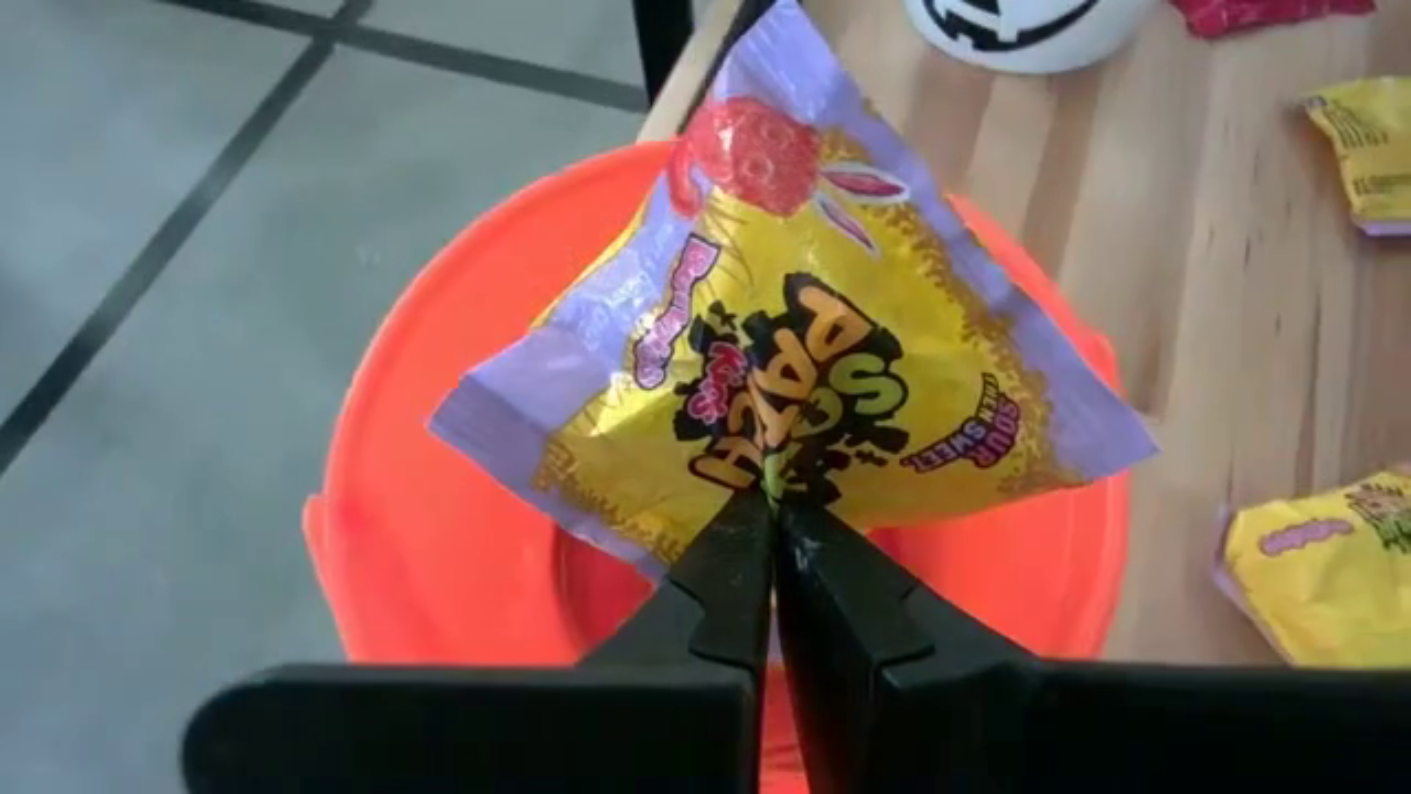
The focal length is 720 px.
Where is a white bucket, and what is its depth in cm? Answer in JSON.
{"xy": [1037, 36], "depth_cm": 29.4}
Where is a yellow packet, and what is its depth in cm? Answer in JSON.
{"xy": [1359, 111], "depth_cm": 28.2}
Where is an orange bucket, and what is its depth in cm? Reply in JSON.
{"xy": [464, 585], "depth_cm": 15.4}
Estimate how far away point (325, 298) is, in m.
1.36
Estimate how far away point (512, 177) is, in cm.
145.0
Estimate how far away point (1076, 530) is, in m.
0.13
